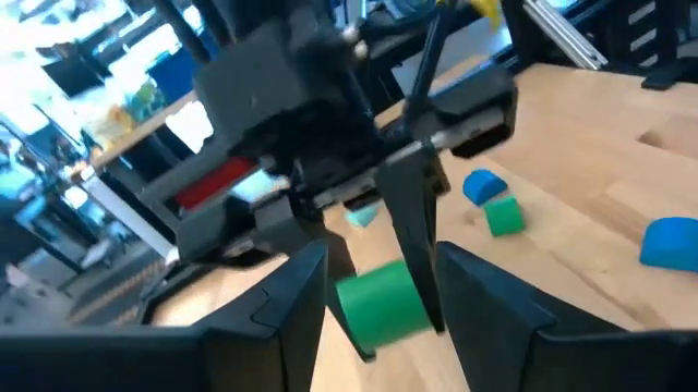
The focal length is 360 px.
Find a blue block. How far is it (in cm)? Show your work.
Location: (483, 185)
Endpoints: (466, 195), (495, 176)
Size in the image = sqrt((495 - 466)^2 + (195 - 176)^2) = 35 px
Physical size: about 3.5 cm
Depth = focal length * physical size / size in the image = 360 * 3.5 / 35 = 36.0 cm
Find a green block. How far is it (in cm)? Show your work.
Location: (503, 210)
Endpoints: (499, 199), (510, 233)
Size in the image = sqrt((510 - 499)^2 + (233 - 199)^2) = 36 px
Physical size: about 3.3 cm
Depth = focal length * physical size / size in the image = 360 * 3.3 / 36 = 33.0 cm
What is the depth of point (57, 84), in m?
3.043
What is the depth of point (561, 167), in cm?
35.3
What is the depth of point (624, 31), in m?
0.546
